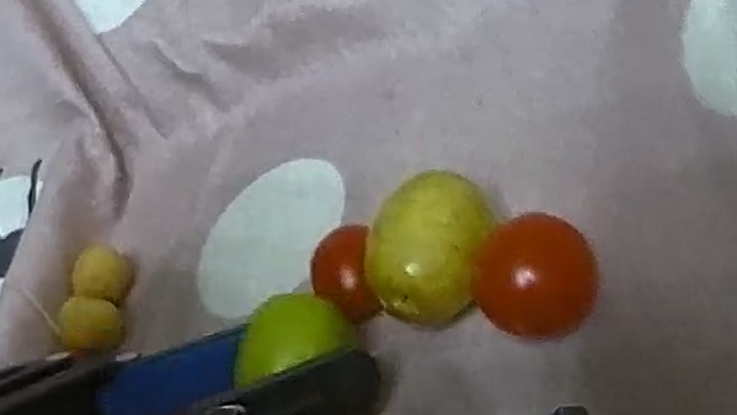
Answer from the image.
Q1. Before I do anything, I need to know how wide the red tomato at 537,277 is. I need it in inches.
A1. It measures about 1.2 inches.

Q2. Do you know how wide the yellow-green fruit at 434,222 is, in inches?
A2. Something like 1.2 inches.

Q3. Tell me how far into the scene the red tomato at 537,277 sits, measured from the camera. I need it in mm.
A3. The red tomato at 537,277 sits about 179 millimetres away.

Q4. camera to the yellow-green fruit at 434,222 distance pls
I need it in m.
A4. 0.199 metres from the camera.

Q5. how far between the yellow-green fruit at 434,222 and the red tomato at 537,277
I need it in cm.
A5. It comes to 3.3 centimetres.

